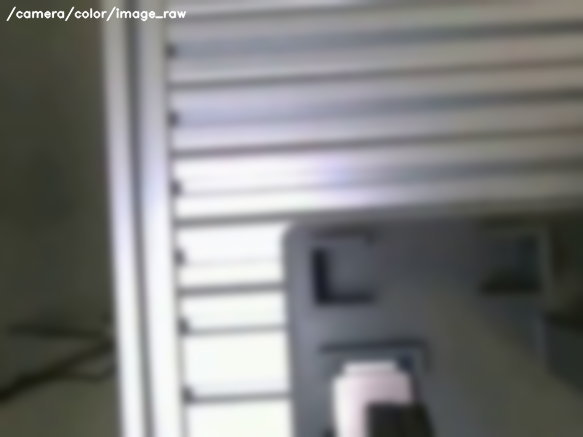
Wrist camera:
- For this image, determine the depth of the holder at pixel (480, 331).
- about 34.8 cm
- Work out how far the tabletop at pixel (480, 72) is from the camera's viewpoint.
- about 35.8 cm
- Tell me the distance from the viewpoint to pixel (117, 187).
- about 37.4 cm
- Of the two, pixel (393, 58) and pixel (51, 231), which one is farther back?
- pixel (51, 231)
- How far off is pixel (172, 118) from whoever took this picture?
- about 37.8 cm
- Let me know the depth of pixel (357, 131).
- about 36.4 cm
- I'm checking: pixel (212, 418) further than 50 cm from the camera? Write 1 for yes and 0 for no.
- 0
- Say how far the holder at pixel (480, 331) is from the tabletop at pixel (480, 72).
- about 14.5 cm
